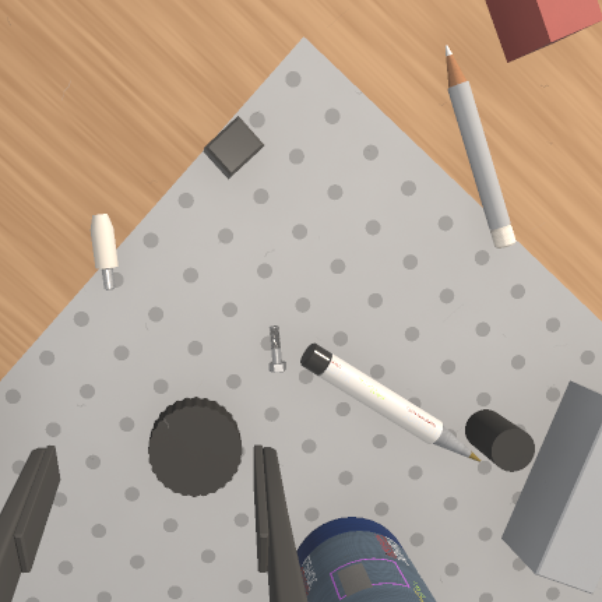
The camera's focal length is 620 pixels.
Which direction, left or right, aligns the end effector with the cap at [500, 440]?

Right

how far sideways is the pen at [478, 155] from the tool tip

Right: 13.8 centimeters

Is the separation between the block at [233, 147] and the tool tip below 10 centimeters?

No

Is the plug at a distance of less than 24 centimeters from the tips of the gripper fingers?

Yes

